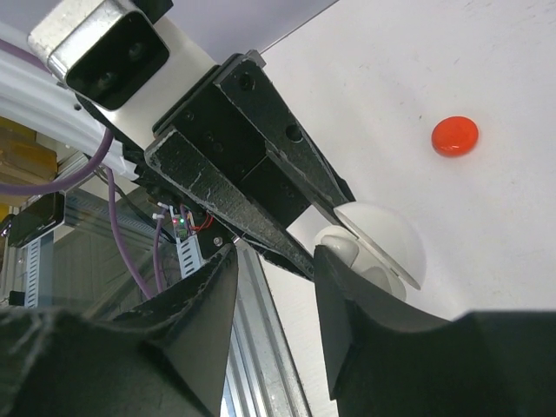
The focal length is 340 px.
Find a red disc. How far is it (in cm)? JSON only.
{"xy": [456, 134], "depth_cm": 38.6}
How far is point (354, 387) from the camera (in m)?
0.074
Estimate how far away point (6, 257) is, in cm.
73.5
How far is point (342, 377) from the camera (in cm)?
8.5
